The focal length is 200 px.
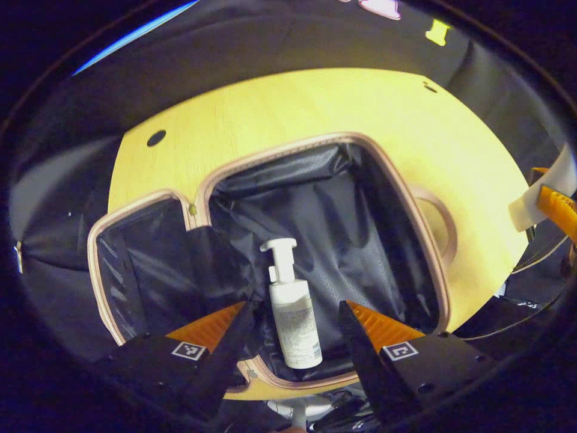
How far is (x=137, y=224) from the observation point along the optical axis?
23.5 cm

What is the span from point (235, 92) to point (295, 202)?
35.7 cm

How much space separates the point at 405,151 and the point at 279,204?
0.26 meters

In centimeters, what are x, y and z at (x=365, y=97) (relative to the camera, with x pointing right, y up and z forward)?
(17.1, 31.2, 34.0)

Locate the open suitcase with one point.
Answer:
[392,180]

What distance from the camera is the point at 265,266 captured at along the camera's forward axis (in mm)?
230

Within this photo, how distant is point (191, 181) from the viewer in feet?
0.97

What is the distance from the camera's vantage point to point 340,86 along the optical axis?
1.162ft

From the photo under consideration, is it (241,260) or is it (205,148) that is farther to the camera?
(205,148)

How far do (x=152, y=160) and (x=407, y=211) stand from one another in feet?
1.51

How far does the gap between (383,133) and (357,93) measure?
156 mm

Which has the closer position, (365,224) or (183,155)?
(365,224)

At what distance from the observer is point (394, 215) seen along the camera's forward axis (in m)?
0.20

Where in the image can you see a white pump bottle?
(291, 318)

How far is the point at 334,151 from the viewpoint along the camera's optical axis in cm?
23.5

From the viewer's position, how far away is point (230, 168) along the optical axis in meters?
0.22

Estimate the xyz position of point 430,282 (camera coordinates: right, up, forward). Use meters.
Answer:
(0.155, -0.082, 0.160)

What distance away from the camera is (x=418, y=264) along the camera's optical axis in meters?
0.17

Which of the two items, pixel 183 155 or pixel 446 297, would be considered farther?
pixel 183 155
